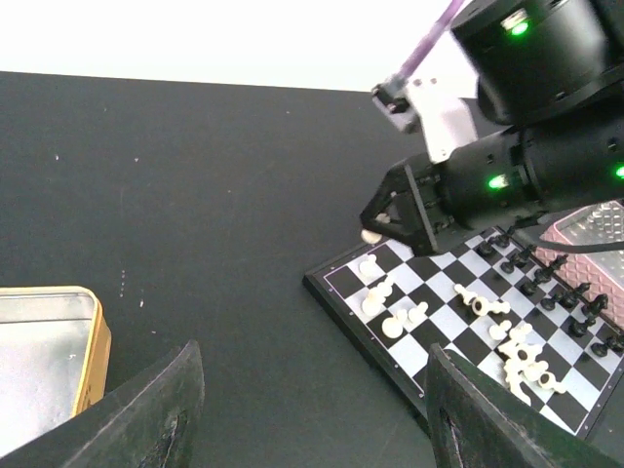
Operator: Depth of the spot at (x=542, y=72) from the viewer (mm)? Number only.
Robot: 162
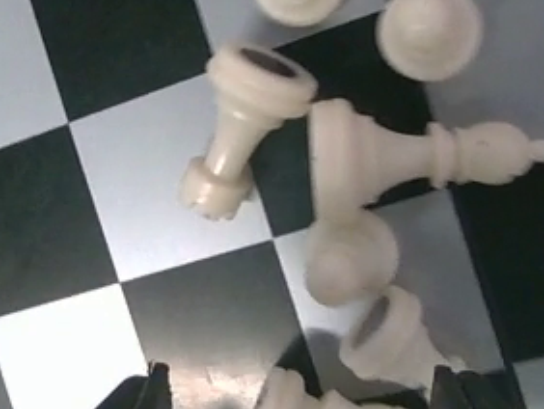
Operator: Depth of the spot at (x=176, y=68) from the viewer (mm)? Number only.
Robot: 135
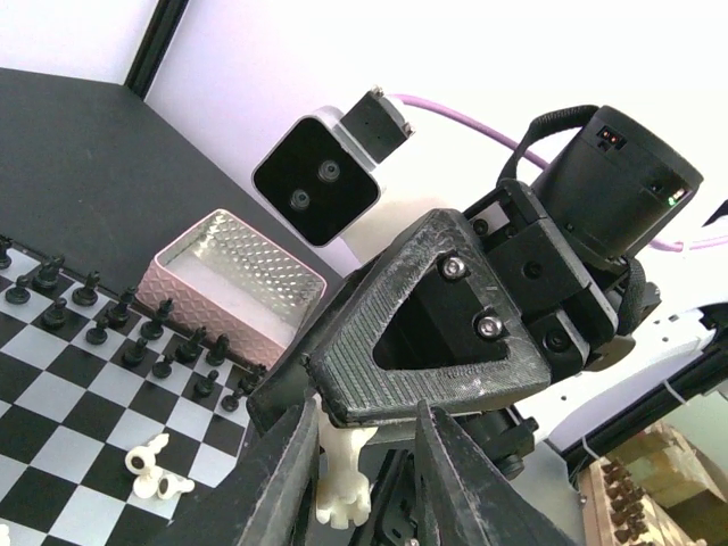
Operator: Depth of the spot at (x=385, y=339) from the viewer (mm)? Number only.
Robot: 151
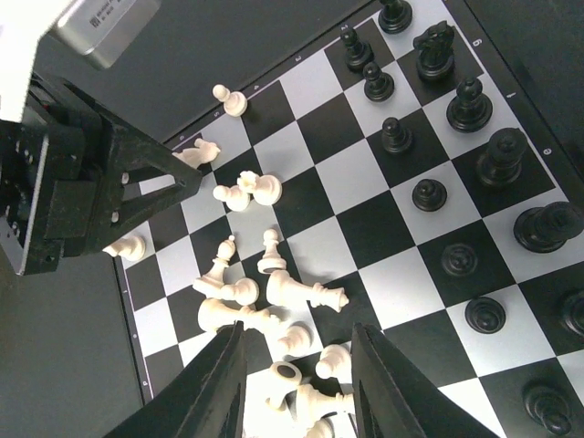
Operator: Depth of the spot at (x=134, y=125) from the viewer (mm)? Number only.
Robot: 297
